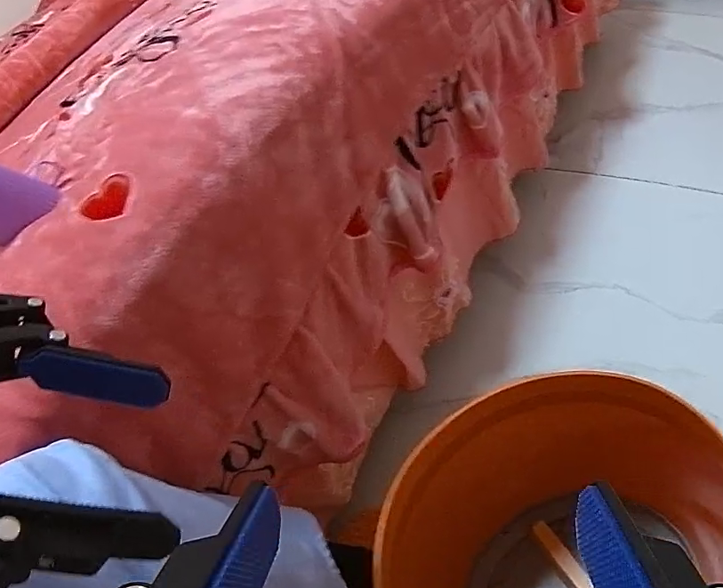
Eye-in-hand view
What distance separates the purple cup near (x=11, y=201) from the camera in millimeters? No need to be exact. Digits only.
394

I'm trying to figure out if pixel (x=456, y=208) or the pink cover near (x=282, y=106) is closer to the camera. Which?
pink cover near (x=282, y=106)

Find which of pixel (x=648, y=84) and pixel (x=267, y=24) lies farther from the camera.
pixel (x=648, y=84)

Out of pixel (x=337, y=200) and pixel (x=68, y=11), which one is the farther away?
pixel (x=68, y=11)

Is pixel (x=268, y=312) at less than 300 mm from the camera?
no

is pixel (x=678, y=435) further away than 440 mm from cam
no

